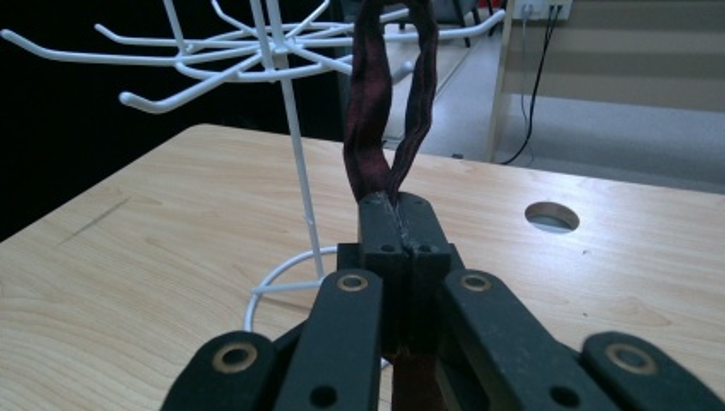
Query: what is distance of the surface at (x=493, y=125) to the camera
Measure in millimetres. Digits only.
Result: 1548
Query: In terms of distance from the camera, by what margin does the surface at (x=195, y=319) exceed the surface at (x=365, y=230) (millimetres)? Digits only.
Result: 217
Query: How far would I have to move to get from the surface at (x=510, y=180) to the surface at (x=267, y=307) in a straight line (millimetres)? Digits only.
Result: 297
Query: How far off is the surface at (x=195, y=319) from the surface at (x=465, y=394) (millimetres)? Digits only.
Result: 290
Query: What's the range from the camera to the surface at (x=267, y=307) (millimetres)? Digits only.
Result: 308
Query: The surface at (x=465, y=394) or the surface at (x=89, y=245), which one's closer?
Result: surface at (x=465, y=394)
